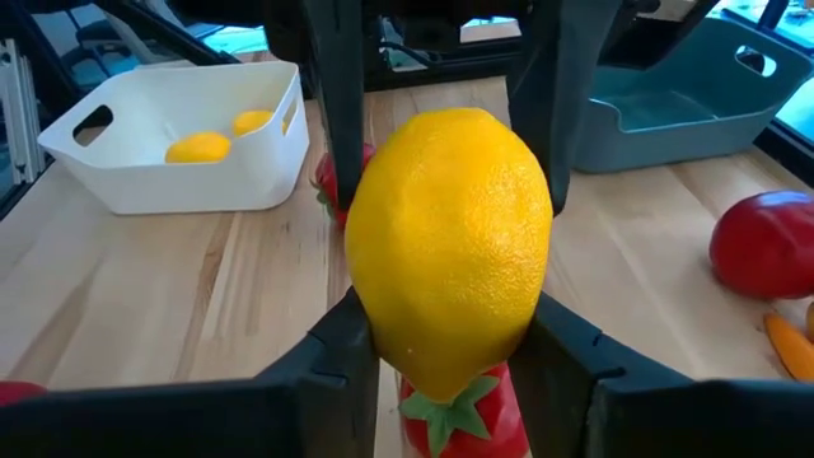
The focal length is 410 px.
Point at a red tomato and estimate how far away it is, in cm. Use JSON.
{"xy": [761, 243], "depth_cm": 25.2}
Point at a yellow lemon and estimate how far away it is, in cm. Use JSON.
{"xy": [249, 118], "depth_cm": 38.0}
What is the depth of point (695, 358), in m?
0.247
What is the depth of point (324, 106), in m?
0.098
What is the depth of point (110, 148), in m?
0.386
